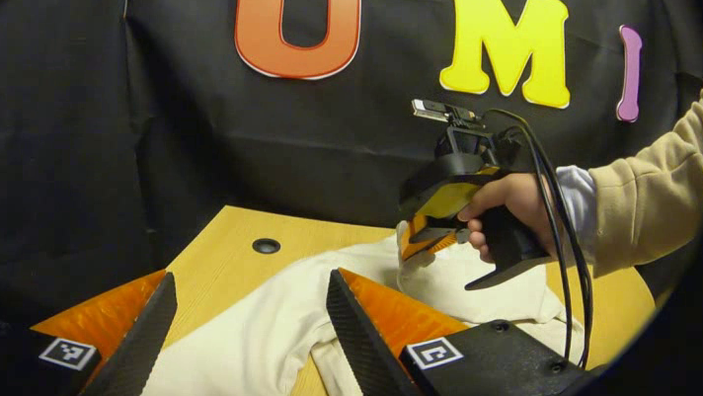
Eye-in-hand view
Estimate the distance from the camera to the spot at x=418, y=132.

62.0cm

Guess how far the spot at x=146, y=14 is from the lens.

47.6cm

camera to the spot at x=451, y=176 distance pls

25.5cm

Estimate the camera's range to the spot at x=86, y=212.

54.2cm

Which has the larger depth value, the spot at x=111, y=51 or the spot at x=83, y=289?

the spot at x=83, y=289

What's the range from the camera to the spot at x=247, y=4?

51.6cm

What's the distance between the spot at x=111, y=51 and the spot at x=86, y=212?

44.0cm

